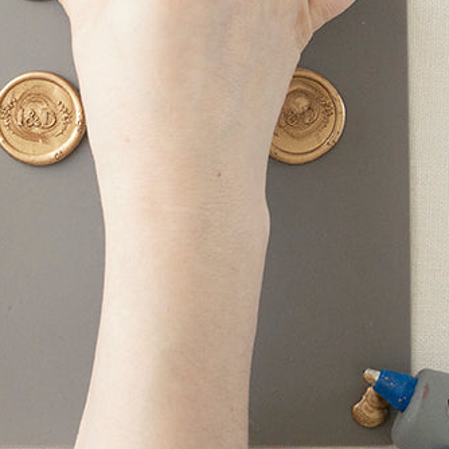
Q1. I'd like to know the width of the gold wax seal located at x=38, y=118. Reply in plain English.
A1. Approximately 2.9 cm.

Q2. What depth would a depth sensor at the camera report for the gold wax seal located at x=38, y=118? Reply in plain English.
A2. The camera is 39.9 cm from the gold wax seal located at x=38, y=118.

